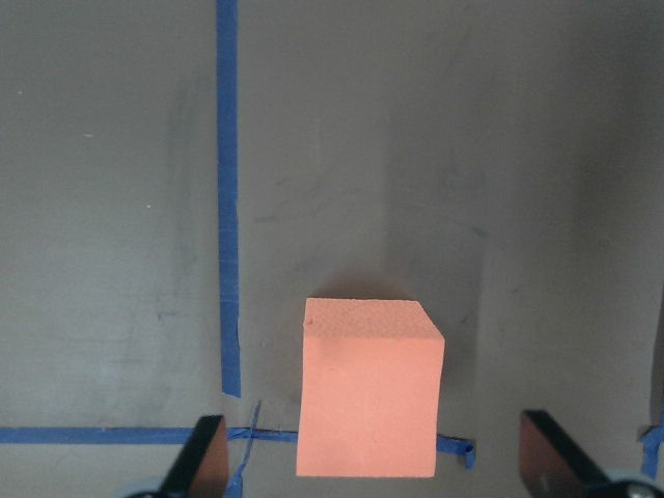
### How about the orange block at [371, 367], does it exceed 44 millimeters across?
Yep

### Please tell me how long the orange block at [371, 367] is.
Maybe 81 millimeters.

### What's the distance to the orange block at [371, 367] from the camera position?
It's roughly 195 millimeters from the lens.

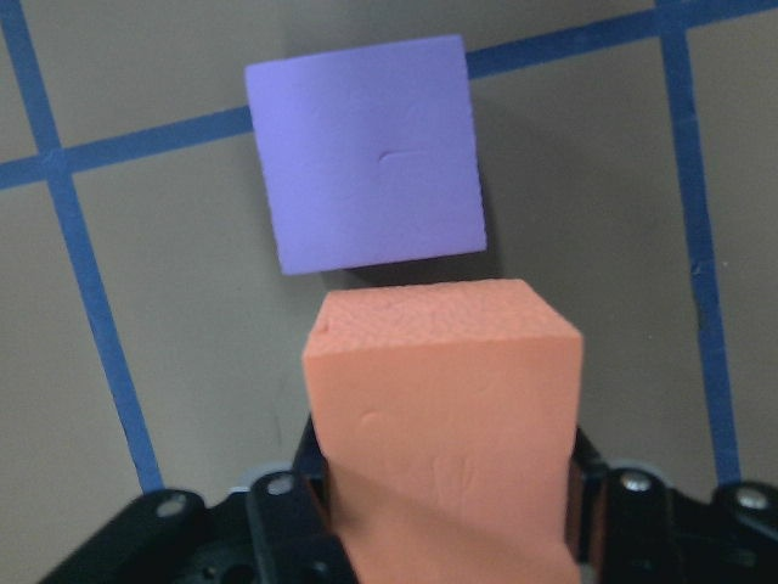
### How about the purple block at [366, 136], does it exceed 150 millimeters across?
Nope

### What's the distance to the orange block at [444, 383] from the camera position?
It's roughly 115 millimeters from the lens.

